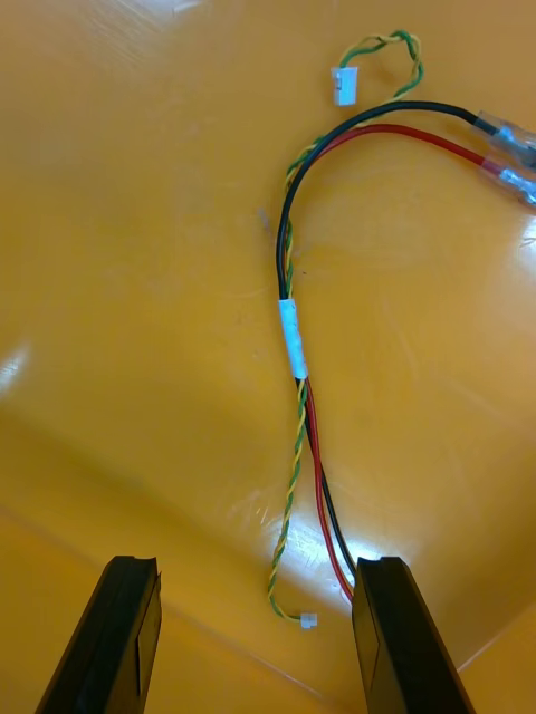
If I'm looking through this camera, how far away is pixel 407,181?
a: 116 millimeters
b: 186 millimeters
a: 116 millimeters
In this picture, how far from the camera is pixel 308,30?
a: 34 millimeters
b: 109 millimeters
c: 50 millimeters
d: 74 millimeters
b: 109 millimeters
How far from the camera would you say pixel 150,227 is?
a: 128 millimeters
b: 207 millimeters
a: 128 millimeters
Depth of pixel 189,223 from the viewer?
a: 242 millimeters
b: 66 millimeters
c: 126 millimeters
c: 126 millimeters
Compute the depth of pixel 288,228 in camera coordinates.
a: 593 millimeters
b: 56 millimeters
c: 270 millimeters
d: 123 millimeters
d: 123 millimeters
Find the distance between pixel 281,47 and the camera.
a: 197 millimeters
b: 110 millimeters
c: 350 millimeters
b: 110 millimeters
